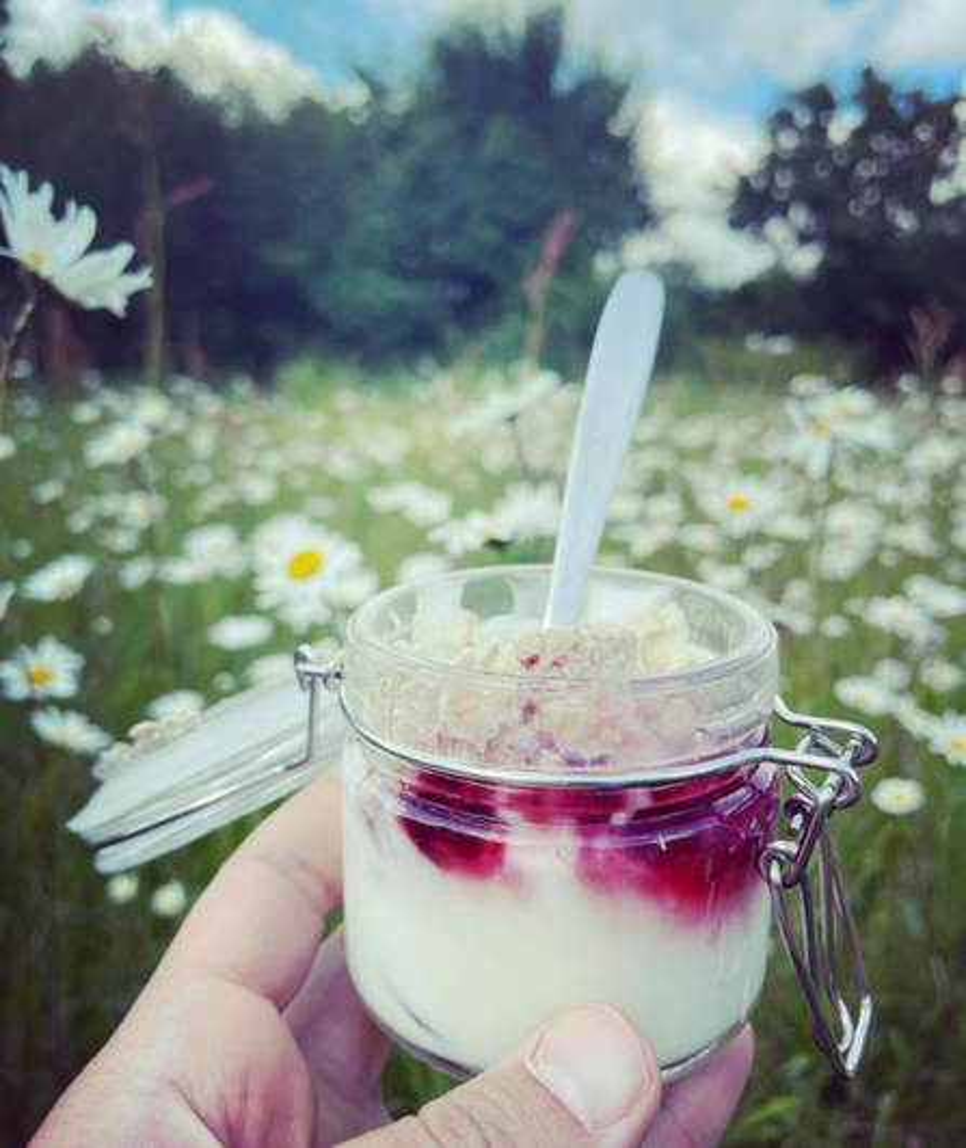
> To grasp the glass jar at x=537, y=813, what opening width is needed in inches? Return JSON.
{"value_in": 3.3}
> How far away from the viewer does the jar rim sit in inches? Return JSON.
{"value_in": 9.2}
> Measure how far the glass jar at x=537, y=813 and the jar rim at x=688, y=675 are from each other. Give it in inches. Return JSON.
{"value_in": 1.3}
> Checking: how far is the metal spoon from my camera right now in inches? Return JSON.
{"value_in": 11.2}
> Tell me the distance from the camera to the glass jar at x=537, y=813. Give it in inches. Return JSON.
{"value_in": 9.2}
